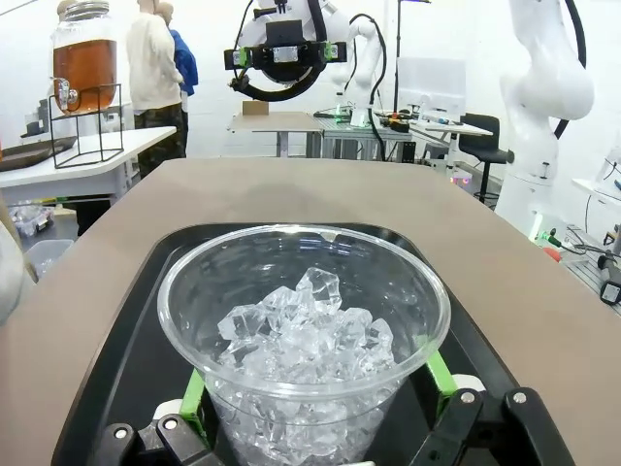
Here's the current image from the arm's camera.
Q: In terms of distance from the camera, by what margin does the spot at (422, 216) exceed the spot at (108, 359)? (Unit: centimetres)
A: Roughly 29.1 centimeters
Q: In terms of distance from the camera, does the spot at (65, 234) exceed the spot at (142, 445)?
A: Yes
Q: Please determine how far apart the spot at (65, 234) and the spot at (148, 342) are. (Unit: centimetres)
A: Roughly 257.5 centimeters
